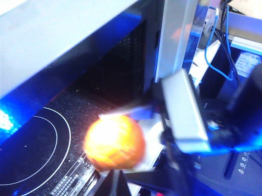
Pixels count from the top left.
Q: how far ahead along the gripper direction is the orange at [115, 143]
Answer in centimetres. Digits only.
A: 8.7
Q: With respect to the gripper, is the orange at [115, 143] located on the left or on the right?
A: left
